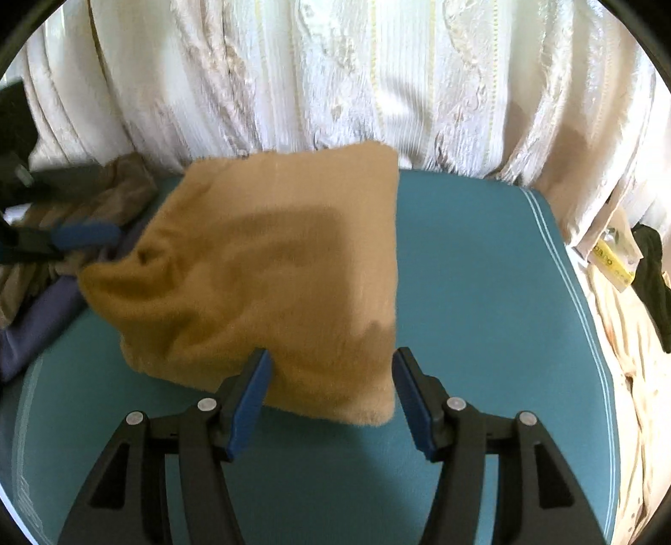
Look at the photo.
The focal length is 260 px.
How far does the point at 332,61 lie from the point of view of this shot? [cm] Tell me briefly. The distance from the camera to the point at 332,61 is 23.0 cm.
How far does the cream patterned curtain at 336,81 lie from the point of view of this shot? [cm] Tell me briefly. The distance from the camera to the cream patterned curtain at 336,81 is 25.2 cm.
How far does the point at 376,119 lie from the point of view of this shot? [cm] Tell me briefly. The distance from the camera to the point at 376,119 is 29.7 cm.
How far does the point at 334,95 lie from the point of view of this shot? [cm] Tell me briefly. The distance from the camera to the point at 334,95 is 26.8 cm.
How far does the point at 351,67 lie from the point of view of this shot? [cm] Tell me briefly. The distance from the camera to the point at 351,67 is 23.6 cm.
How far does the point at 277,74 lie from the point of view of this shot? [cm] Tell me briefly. The distance from the camera to the point at 277,74 is 24.2 cm.
